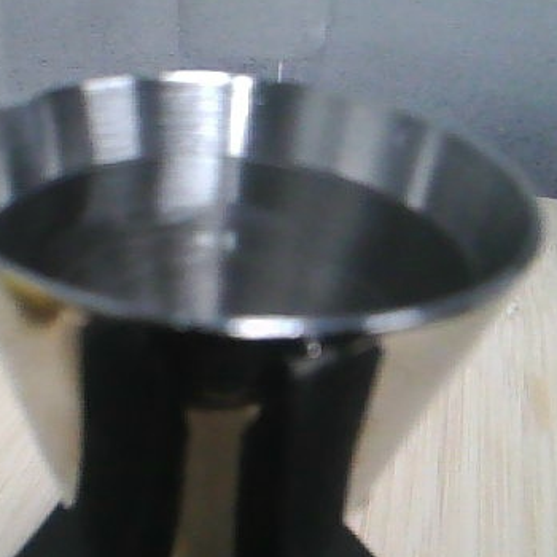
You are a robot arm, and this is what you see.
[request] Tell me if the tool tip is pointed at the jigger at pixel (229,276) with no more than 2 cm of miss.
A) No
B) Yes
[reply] A
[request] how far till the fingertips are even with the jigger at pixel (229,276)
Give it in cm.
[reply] 0.5 cm.
